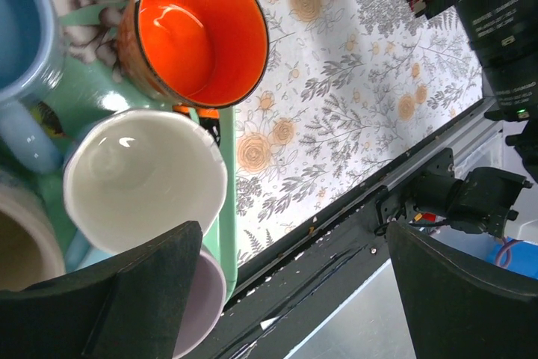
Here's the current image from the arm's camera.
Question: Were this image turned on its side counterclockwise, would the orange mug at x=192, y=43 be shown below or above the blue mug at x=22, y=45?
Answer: Above.

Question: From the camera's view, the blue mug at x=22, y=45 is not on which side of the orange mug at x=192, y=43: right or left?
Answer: Right.

